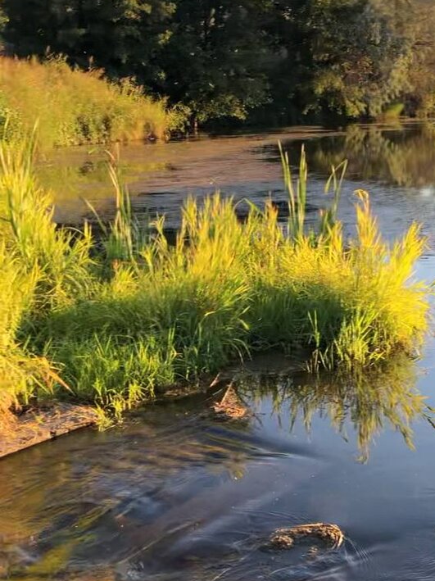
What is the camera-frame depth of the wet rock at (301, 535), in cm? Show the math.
Edge pixels: (269, 537), (344, 536)
Physical span across the view ≈ 34.8 cm
Span in pixels = √((344 - 269)² + (537 - 536)²) = 75 px
Focal length ≈ 820 px
Distance from the camera = focal length × physical span / span in pixels = 820 × 34.8 / 75 = 380.5 cm
